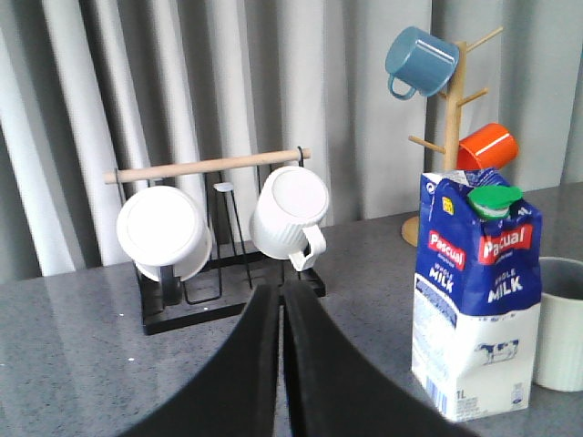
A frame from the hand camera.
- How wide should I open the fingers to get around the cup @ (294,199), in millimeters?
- ~74 mm
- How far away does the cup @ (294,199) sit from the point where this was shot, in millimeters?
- ~484 mm
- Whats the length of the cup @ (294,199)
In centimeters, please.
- ~11.4 cm
